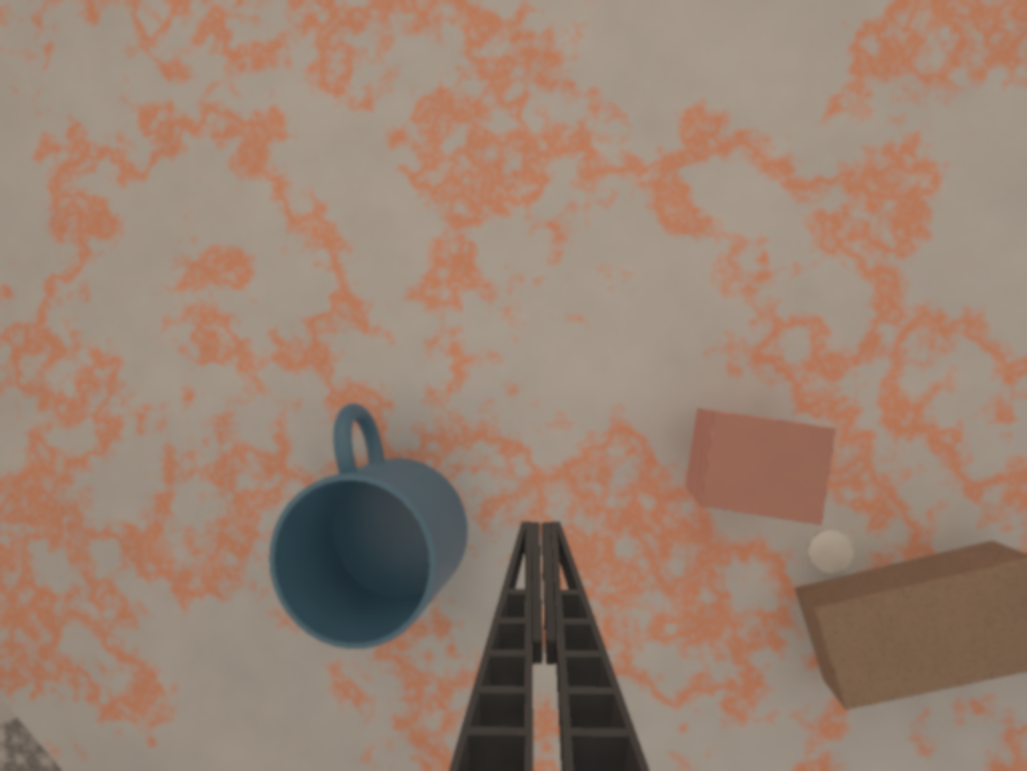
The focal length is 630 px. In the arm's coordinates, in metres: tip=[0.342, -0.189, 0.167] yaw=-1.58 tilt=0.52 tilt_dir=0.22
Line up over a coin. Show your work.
Coin: at (830, 551)
Going straight down, the gripper lands at: (575, 454)
Error right in the picture ≈ 0.146 m
Error up in the picture ≈ -0.052 m
Picture right, in the arm's axes = (cos(yaw), sin(yaw)) = (cos(-1.58), sin(-1.58)) = (-0.009, -1.000)
Picture up, in the arm's axes = (-sin(yaw), cos(yaw)) = (1.000, -0.009)
Move = error right × picture right + error up × picture up = 0.146 × (-0.009, -1.000) + (-0.052) × (1.000, -0.009) = (-0.053, -0.146) m
New position = tip + move = (0.342, -0.189) + (-0.053, -0.146) = (0.289, -0.335) m
Length of the move = √((-0.053)² + (-0.146)²) = 0.155 m
Already lined up (within 0.02 m)? 0.155 ≥ 0.02, so no
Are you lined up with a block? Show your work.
Block: at (759, 465)
Going straight down, the gripper lands at: (575, 454)
Error right in the picture ≈ 0.094 m
Error up in the picture ≈ 0.004 m
Picture right, in the arm's axes = (cos(yaw), sin(yaw)) = (cos(-1.58), sin(-1.58)) = (-0.009, -1.000)
Picture up, in the arm's axes = (-sin(yaw), cos(yaw)) = (1.000, -0.009)
Move = error right × picture right + error up × picture up = 0.094 × (-0.009, -1.000) + 0.004 × (1.000, -0.009) = (0.003, -0.094) m
New position = tip + move = (0.342, -0.189) + (0.003, -0.094) = (0.345, -0.283) m
Length of the move = √(0.003² + (-0.094)²) = 0.094 m
Lined up (within 0.02 m)? 0.094 ≥ 0.02, so no
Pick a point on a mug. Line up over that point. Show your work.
Mug: at (366, 543)
Going straight down, the gripper lands at: (575, 454)
Error right in the picture ≈ -0.129 m
Error up in the picture ≈ -0.058 m
Picture right, in the arm's axes = (cos(yaw), sin(yaw)) = (cos(-1.58), sin(-1.58)) = (-0.009, -1.000)
Picture up, in the arm's axes = (-sin(yaw), cos(yaw)) = (1.000, -0.009)
Move = error right × picture right + error up × picture up = -0.129 × (-0.009, -1.000) + (-0.058) × (1.000, -0.009) = (-0.057, 0.130) m
New position = tip + move = (0.342, -0.189) + (-0.057, 0.130) = (0.285, -0.059) m
Length of the move = √((-0.057)² + 0.130²) = 0.142 m
Already lined up (within 0.02 m)? 0.142 ≥ 0.02, so no
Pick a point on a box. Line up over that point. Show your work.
Box: at (920, 624)
Going straight down, the gripper lands at: (575, 454)
Error right in the picture ≈ 0.178 m
Error up in the picture ≈ -0.078 m
Picture right, in the arm's axes = (cos(yaw), sin(yaw)) = (cos(-1.58), sin(-1.58)) = (-0.009, -1.000)
Picture up, in the arm's axes = (-sin(yaw), cos(yaw)) = (1.000, -0.009)
Move = error right × picture right + error up × picture up = 0.178 × (-0.009, -1.000) + (-0.078) × (1.000, -0.009) = (-0.080, -0.177) m
New position = tip + move = (0.342, -0.189) + (-0.080, -0.177) = (0.262, -0.366) m
Length of the move = √((-0.080)² + (-0.177)²) = 0.194 m
Already lined up (within 0.02 m)? 0.194 ≥ 0.02, so no
